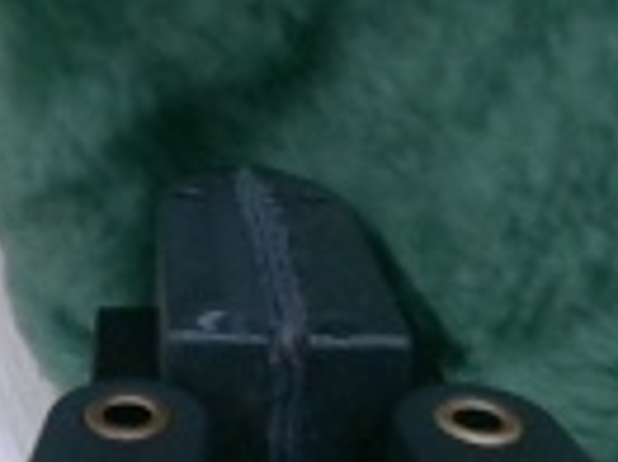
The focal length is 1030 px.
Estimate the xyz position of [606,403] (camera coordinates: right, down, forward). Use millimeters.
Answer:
(27, 16, 103)

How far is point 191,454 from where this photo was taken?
6.6 cm

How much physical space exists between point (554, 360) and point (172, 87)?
0.045 metres

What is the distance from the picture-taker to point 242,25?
3.79 inches

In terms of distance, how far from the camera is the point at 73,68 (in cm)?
9.4

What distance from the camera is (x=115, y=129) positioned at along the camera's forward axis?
98mm

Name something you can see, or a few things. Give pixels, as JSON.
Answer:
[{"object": "fur", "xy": [606, 35]}]

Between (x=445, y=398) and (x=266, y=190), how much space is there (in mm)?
34

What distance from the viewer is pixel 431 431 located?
72 millimetres

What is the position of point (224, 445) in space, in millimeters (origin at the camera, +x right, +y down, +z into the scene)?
(-7, 16, 78)

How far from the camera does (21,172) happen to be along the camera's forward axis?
3.95 inches

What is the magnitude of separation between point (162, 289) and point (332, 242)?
0.017 m

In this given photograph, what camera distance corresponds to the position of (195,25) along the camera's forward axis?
0.311ft

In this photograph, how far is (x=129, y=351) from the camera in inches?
3.40

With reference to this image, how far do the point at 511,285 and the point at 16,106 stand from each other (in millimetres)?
50
